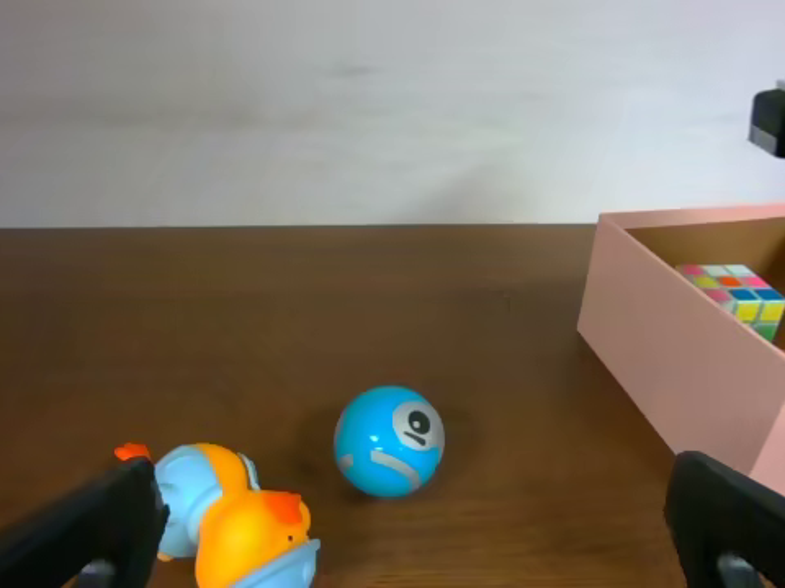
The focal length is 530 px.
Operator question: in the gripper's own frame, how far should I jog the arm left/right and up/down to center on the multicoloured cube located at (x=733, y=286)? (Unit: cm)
22.7cm to the right, then 9.0cm down
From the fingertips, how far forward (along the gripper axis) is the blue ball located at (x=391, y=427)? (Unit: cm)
13.6cm
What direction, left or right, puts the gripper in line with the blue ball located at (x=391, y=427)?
left
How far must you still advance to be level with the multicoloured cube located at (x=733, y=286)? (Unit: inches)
10.8in
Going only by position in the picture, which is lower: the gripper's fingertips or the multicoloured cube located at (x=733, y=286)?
the gripper's fingertips
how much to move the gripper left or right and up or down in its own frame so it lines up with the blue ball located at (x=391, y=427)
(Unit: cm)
1.3cm to the left, then 10.2cm down
